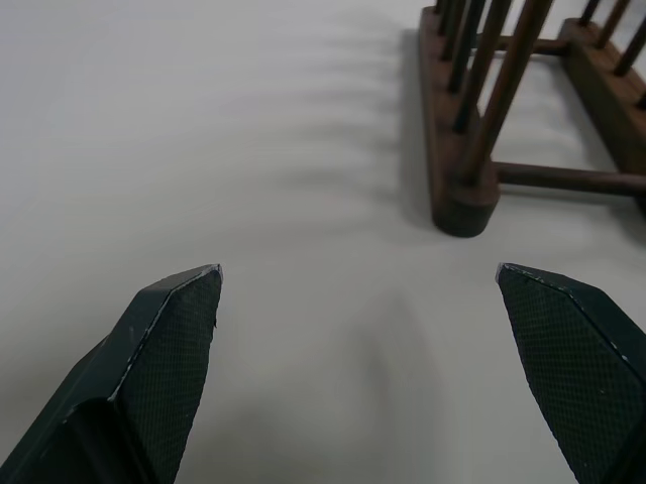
[request] Check whether the spot at pixel (178,300) lies at a greater depth than the spot at pixel (580,84). True or false?
[reply] false
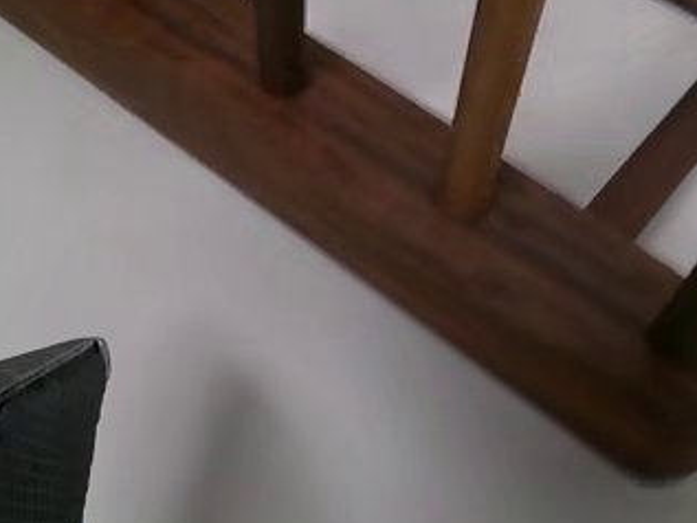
[request] Check whether the spot at pixel (23,368) lies at a greater depth than the spot at pixel (407,91). True or false?
[reply] false
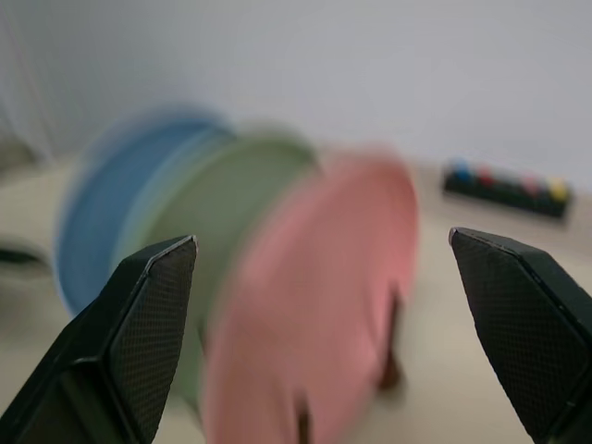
[request] Check whether the spot at pixel (114,421) lies at a greater depth than the spot at pixel (467,272). True or false?
[reply] false
